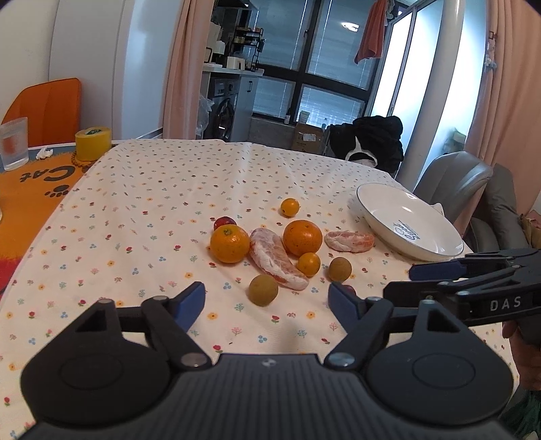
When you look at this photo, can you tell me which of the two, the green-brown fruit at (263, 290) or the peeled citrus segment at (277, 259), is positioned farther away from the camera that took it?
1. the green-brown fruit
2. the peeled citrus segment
2
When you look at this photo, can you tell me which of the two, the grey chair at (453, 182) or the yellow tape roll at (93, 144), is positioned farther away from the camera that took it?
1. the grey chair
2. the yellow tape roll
1
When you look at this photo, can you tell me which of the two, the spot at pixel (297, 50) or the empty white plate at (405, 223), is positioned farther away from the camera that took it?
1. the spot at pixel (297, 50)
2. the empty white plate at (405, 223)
1
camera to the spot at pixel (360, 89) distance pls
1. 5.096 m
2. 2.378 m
2
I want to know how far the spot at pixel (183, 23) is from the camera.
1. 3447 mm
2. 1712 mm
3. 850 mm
3
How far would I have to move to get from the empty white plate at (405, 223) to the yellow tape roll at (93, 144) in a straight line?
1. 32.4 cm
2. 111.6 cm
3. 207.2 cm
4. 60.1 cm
4
